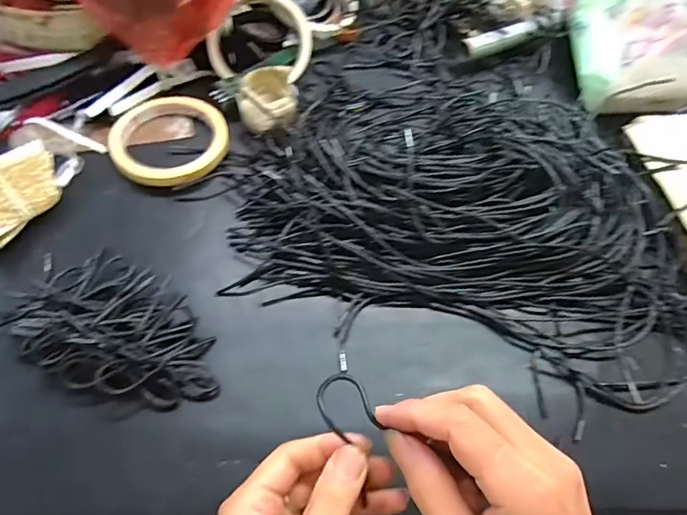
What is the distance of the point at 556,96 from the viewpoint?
48.6 cm

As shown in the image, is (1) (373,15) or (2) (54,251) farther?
(1) (373,15)

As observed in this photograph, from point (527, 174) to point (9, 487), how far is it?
0.408 metres

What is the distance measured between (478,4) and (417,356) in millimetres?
364

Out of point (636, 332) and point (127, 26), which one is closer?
point (636, 332)

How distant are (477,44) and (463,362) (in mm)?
310

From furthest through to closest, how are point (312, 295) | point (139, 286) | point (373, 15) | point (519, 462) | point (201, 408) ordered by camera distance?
1. point (373, 15)
2. point (312, 295)
3. point (139, 286)
4. point (201, 408)
5. point (519, 462)

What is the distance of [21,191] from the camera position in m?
0.337

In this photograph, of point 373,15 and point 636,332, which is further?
point 373,15

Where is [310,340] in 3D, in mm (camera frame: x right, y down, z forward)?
(-24, 59, 327)

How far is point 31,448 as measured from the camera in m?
0.275

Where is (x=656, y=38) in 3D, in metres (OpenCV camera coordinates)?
(0.263, -0.183, 0.428)

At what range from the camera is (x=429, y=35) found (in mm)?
482

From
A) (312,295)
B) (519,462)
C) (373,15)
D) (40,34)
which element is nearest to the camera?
(519,462)

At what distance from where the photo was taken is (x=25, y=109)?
395mm

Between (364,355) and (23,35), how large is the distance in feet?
1.303

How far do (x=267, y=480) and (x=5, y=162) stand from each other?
306 millimetres

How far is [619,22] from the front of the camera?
1.490 ft

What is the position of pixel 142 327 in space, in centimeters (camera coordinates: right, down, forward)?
(-13.4, 4.7, 30.2)

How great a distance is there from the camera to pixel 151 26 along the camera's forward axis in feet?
1.272

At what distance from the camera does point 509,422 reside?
0.679 feet

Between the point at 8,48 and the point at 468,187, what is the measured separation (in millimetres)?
415

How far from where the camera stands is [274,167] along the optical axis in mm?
392
